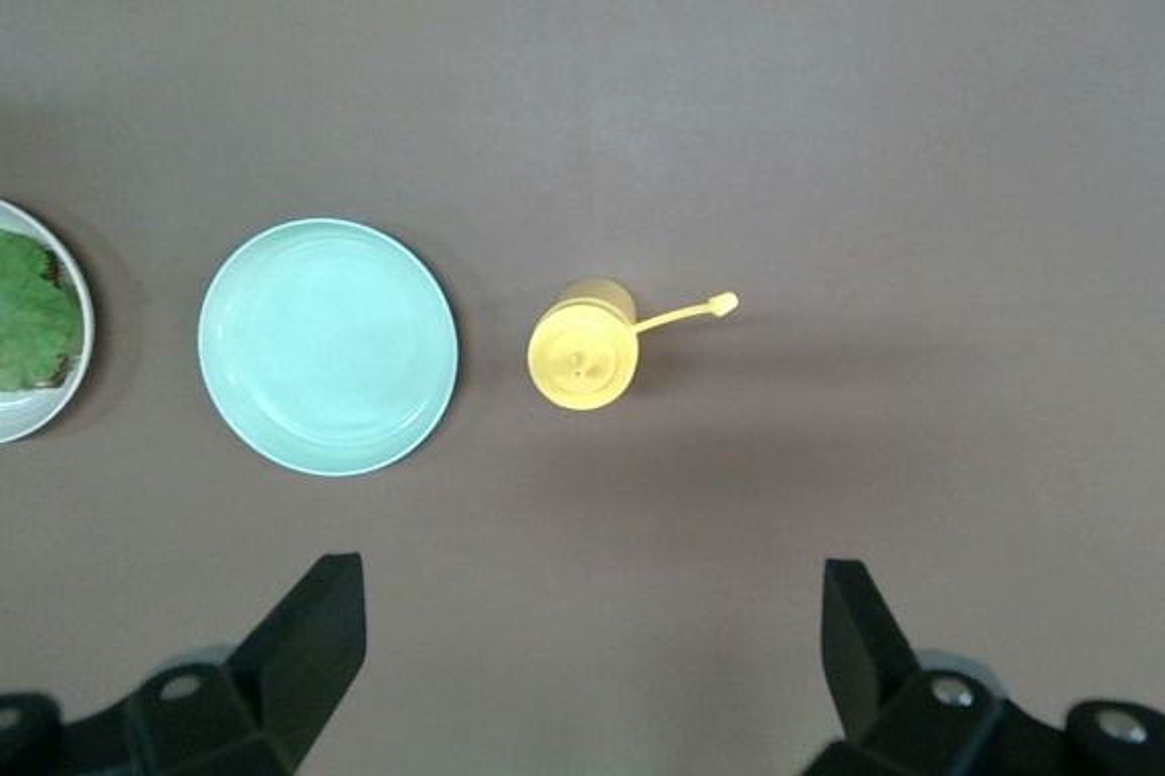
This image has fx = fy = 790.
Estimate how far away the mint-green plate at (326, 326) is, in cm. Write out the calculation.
True size: about 19.9 cm
Edge pixels: (235, 254), (422, 441)
Size in pixels = sqrt((422 - 235)^2 + (441 - 254)^2) = 264 px
Distance from the camera = focal length * true size / size in pixels = 790 * 19.9 / 264 = 59.5 cm
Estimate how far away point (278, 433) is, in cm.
61.1
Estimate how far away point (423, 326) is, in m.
0.604
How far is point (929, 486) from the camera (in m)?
0.622
